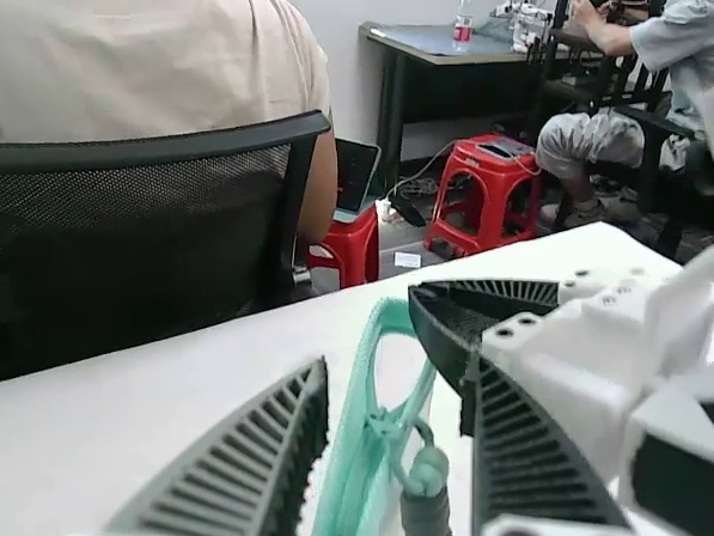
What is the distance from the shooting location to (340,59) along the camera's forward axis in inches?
94.17

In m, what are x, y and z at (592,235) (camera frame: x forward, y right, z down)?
(0.726, 0.317, -0.044)

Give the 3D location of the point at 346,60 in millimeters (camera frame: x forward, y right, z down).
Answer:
(2406, -48, -921)

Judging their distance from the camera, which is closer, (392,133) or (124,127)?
(124,127)

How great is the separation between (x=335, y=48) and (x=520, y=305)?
2370 millimetres

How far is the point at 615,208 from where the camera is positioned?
6.791 ft

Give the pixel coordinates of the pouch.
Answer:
(360, 458)

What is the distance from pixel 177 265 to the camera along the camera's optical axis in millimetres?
661

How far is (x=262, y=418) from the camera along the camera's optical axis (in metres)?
0.106

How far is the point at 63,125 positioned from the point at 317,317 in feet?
1.067

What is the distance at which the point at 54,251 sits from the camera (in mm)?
571

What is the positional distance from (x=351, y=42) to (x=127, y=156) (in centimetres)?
204.6

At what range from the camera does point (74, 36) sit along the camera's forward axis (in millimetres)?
545

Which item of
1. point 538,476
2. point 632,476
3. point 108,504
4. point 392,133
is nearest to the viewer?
point 538,476

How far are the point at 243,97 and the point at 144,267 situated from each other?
23.0 cm

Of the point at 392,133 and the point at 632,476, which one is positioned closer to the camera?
the point at 632,476

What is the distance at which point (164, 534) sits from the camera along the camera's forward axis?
8.0 cm

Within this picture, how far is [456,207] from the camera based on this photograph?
2.256 meters
